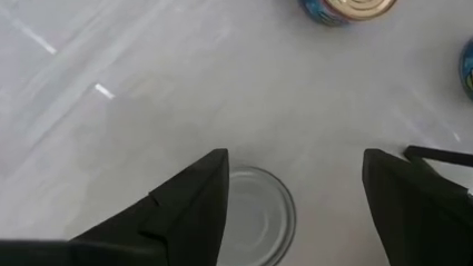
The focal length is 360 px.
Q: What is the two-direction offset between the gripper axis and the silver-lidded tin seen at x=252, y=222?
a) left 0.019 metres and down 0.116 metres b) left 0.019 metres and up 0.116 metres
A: a
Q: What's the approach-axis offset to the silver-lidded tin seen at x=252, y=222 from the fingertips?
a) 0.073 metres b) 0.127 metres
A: b
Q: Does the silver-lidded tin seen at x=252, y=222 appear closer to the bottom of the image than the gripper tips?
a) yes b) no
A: a
